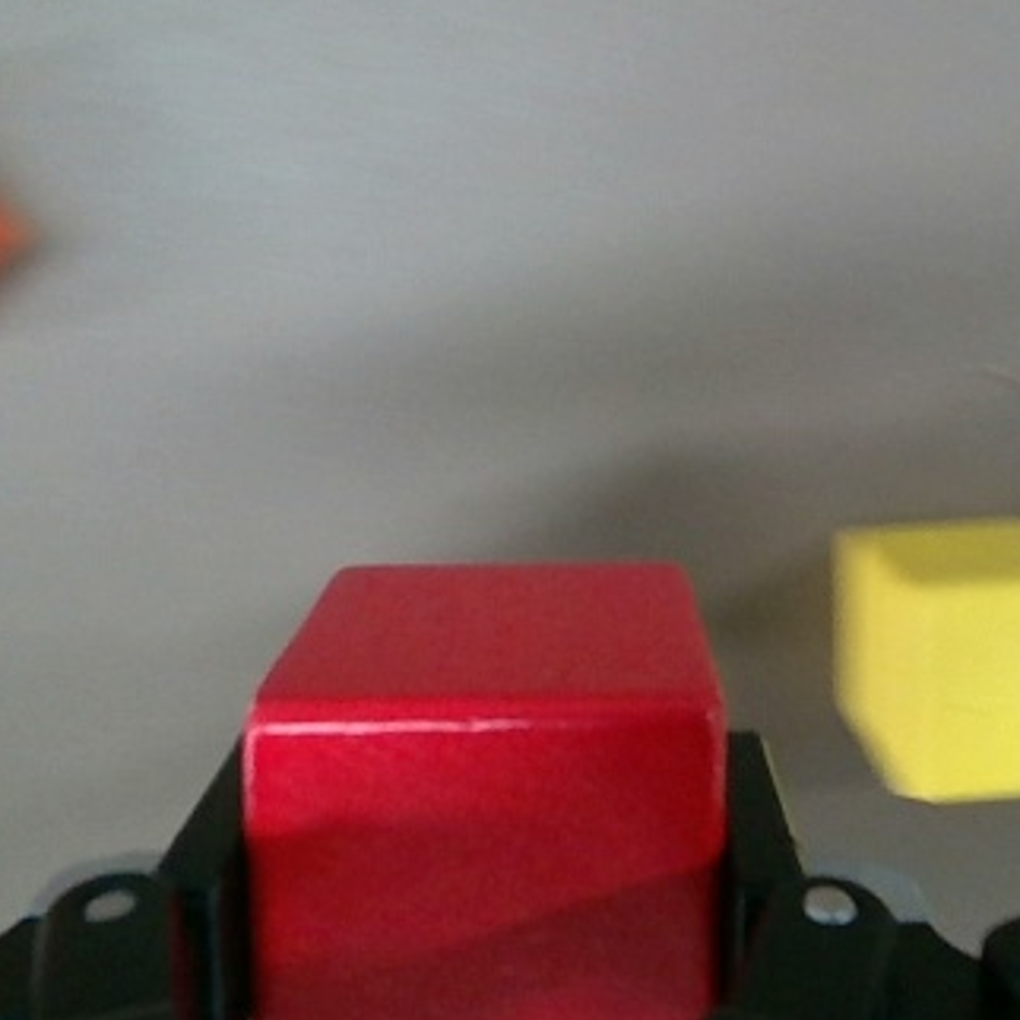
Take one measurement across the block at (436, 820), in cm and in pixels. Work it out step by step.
True size ≈ 4.9 cm
Endpoints: (248, 820), (723, 820)
Apparent size = 723 - 248 = 475 px
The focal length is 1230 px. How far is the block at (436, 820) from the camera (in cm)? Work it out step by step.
Distance = focal length · true size / apparent size = 1230 · 4.9 / 475 = 12.7 cm
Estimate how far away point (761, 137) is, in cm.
29.7
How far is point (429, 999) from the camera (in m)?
0.128
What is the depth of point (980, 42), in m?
0.297
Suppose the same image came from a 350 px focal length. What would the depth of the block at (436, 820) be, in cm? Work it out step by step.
Distance = focal length · true size / apparent size = 350 · 4.9 / 475 = 3.6 cm
